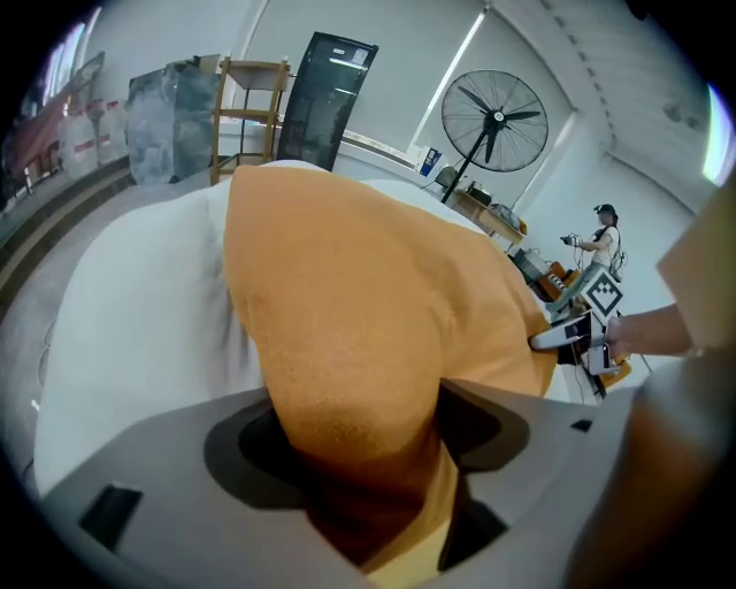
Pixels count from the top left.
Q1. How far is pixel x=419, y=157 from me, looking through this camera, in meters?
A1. 1.441

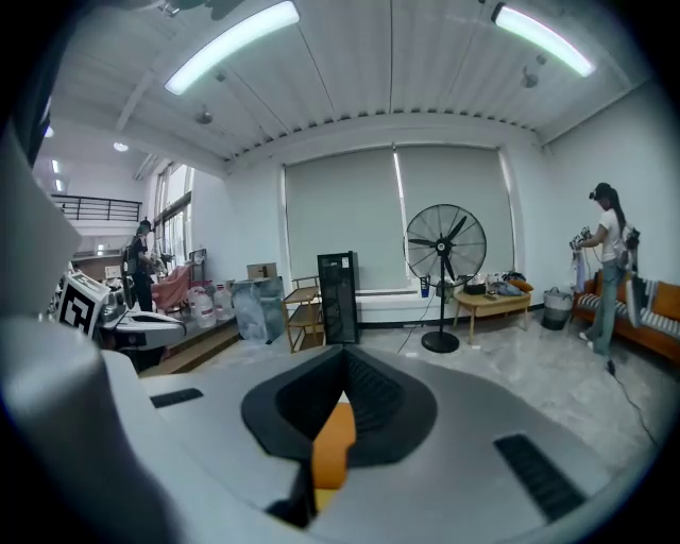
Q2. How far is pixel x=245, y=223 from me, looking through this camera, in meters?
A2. 2.350

